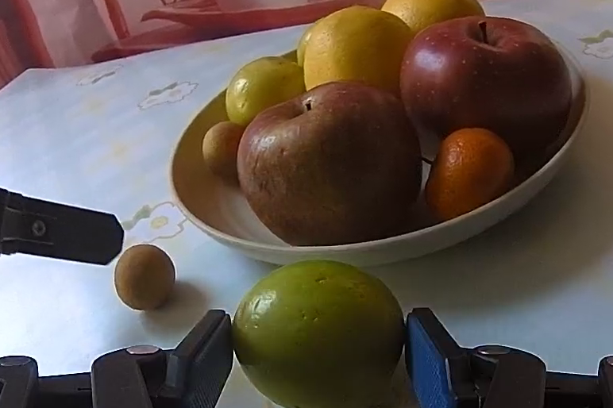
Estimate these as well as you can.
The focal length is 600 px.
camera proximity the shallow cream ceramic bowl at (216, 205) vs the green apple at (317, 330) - The green apple
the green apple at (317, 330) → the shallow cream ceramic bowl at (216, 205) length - 14.9 centimetres
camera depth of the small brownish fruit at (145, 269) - 22.3 centimetres
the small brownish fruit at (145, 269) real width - 2.4 centimetres
